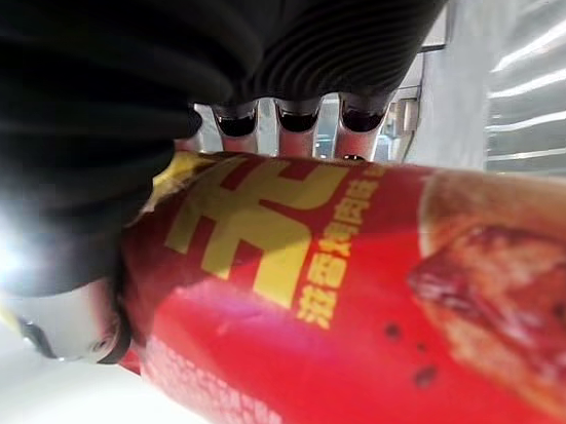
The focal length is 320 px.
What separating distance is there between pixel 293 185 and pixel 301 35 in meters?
0.029

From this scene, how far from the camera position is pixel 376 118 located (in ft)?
0.399

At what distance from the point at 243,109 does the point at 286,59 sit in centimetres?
5.3

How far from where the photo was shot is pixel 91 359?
0.077 meters

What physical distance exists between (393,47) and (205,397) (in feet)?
0.282

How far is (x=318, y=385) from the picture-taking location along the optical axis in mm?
54

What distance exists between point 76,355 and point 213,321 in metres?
0.042

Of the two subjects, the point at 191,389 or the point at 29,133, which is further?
the point at 191,389

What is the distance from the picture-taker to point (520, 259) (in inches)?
2.13

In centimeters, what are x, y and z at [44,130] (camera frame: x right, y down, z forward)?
(-3.5, -1.2, 4.7)

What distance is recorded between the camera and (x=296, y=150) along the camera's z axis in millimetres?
147

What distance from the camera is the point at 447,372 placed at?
49mm

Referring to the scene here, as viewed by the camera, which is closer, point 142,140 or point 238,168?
point 142,140

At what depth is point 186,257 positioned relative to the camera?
2.53 inches

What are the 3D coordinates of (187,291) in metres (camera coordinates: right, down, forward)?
(-0.019, 0.016, 0.063)

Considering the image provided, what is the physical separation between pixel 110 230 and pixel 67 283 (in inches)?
0.53

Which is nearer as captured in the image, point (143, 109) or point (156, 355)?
point (143, 109)

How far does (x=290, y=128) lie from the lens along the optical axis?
0.138 meters

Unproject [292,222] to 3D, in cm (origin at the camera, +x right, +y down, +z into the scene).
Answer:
(0.2, 0.2, 6.2)

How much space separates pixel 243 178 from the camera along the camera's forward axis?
73 mm
